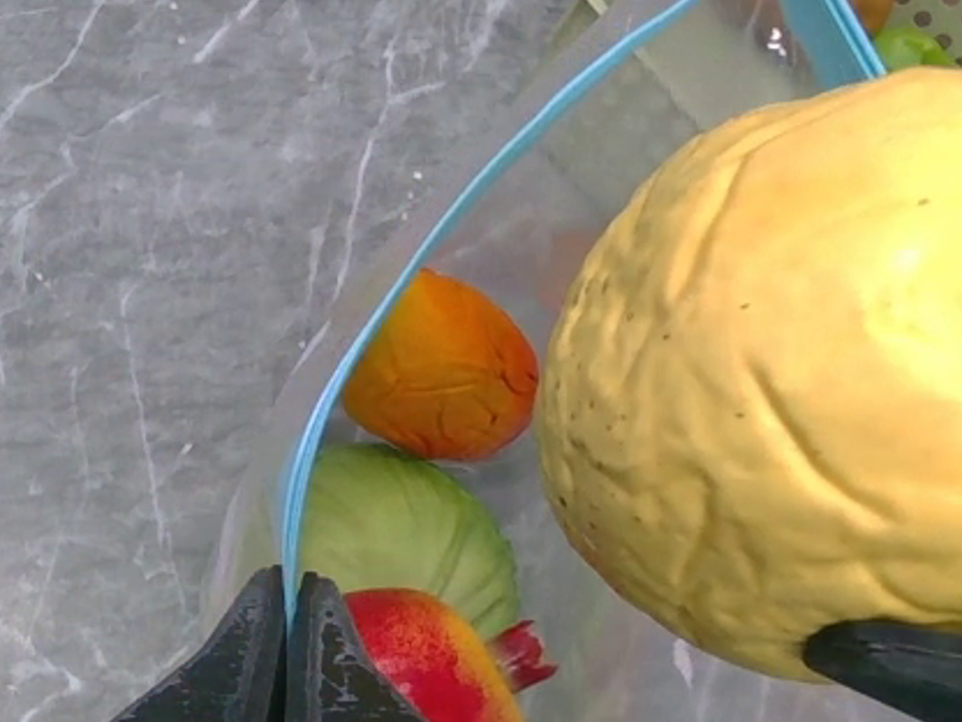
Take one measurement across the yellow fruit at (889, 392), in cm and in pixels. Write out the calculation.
Physical span ≈ 6.1 cm
Opposite edges: (810, 101), (953, 628)
Span in the image = √((953 - 810)² + (628 - 101)²) = 546 px
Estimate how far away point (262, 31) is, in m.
0.418
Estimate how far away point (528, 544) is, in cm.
40.1
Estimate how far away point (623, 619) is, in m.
0.407
